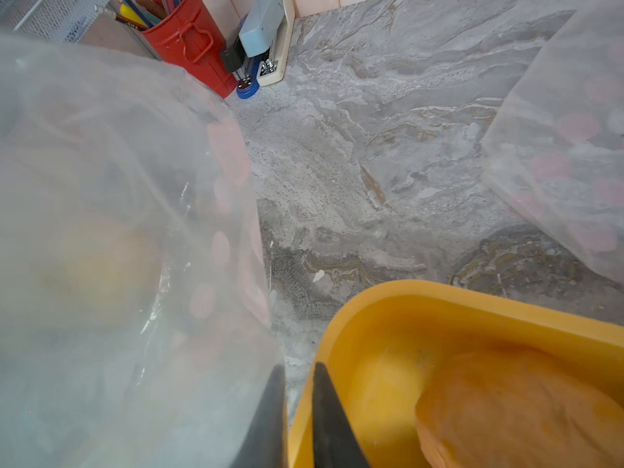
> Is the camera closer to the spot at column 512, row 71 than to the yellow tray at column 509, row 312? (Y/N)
N.
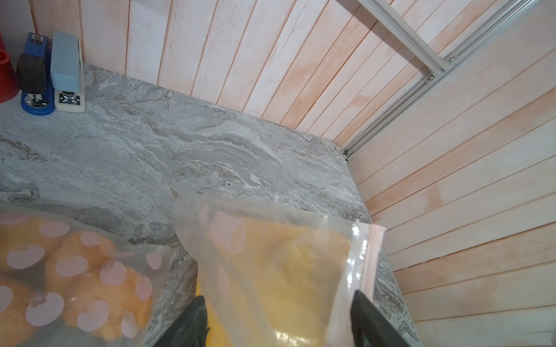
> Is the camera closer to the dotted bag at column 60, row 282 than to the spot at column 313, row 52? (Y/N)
Y.
